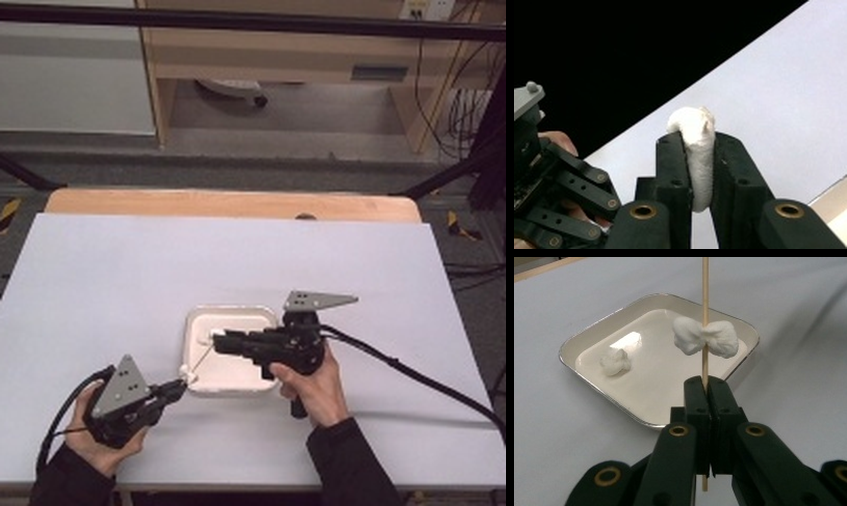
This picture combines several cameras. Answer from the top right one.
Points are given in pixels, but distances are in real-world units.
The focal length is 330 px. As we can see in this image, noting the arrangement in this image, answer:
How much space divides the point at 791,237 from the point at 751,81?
385 millimetres

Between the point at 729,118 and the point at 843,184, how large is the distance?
0.601 feet

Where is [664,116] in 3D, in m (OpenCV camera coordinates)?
(-0.025, -0.011, 0.485)

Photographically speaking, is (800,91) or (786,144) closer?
(786,144)

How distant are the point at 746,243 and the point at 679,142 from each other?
3.9 centimetres

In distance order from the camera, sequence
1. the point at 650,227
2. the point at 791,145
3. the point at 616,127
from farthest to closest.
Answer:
the point at 616,127 > the point at 791,145 > the point at 650,227

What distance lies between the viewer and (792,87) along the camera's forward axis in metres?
0.370

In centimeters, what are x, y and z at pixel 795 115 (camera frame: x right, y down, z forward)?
(11.3, -0.8, 32.7)

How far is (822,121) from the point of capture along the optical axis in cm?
30.0

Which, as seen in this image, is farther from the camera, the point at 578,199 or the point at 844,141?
the point at 844,141

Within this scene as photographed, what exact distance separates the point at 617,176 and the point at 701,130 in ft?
1.067

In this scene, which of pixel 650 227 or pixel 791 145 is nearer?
pixel 650 227

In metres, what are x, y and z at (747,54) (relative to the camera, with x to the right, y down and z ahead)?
(0.103, -0.107, 0.510)

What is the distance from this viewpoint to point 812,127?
0.300 metres

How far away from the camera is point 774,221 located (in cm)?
6.6

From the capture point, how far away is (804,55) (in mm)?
413

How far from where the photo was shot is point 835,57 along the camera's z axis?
0.373 m

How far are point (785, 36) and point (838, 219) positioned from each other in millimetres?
340

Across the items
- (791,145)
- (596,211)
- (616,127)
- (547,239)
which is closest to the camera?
(547,239)

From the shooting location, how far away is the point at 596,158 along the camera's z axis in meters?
0.495

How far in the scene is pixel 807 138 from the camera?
0.960 ft

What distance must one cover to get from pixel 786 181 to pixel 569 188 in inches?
6.61

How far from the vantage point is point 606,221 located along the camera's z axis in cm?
21.5
